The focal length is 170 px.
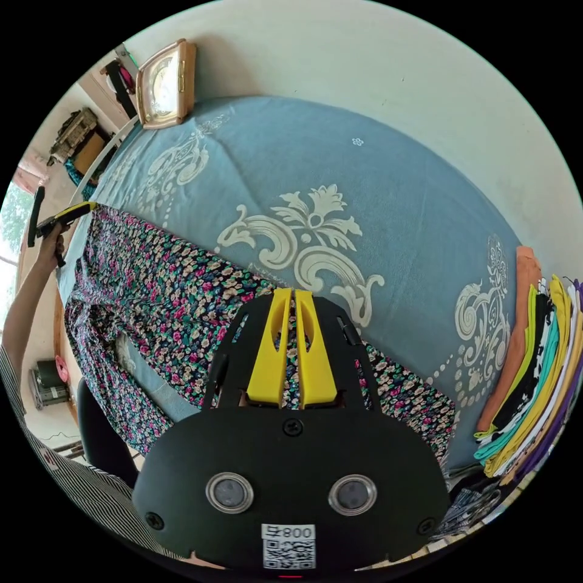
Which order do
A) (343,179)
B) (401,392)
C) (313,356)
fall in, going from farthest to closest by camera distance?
(343,179) > (401,392) > (313,356)

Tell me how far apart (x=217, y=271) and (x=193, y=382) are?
6.99 inches

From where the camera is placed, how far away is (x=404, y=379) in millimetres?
191

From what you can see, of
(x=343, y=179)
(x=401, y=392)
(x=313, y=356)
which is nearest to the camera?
(x=313, y=356)

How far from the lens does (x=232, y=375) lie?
0.064m

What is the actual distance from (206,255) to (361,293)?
0.774 feet

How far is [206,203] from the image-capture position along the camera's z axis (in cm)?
25.7

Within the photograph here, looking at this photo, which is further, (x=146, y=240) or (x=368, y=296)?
(x=146, y=240)

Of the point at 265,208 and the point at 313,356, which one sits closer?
the point at 313,356

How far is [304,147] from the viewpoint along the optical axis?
24.8 centimetres

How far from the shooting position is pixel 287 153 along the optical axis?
0.819 ft

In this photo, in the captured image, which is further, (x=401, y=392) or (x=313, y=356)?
(x=401, y=392)

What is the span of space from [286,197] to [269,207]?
32mm

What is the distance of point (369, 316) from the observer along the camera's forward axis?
0.209 m

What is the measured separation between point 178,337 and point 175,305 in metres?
0.052

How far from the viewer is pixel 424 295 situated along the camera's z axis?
20.3 cm

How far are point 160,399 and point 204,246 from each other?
293 millimetres

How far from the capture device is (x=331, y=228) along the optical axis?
0.745ft

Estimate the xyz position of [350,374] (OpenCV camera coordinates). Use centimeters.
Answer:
(2.5, 3.3, 6.7)

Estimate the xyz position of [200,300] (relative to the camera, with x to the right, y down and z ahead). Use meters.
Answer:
(-0.140, 0.004, 0.236)

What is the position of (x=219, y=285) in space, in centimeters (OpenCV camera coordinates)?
(-10.7, -1.8, 23.5)

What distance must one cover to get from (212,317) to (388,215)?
30.5cm

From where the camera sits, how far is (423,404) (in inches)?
7.05
